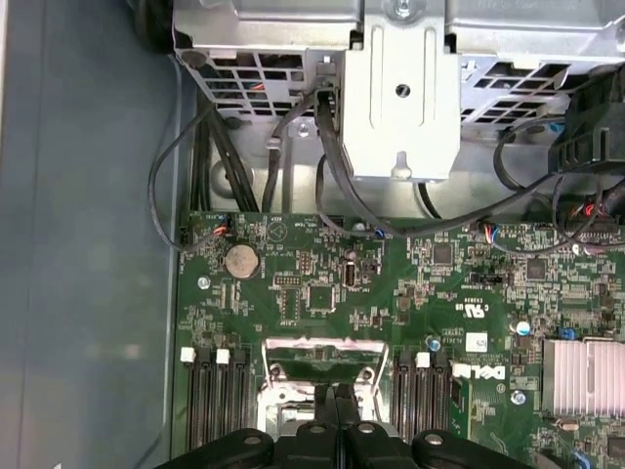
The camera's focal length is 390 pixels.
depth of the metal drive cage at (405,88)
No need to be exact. 0.16 meters
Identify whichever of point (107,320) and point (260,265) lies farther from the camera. point (260,265)
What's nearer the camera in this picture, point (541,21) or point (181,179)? point (541,21)
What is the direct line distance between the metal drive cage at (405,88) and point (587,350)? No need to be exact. 0.19 meters
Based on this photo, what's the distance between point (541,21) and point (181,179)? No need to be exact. 0.20 meters
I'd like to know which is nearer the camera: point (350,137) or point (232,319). point (350,137)
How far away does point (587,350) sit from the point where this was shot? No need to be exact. 0.23 meters
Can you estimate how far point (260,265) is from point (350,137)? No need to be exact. 0.11 meters
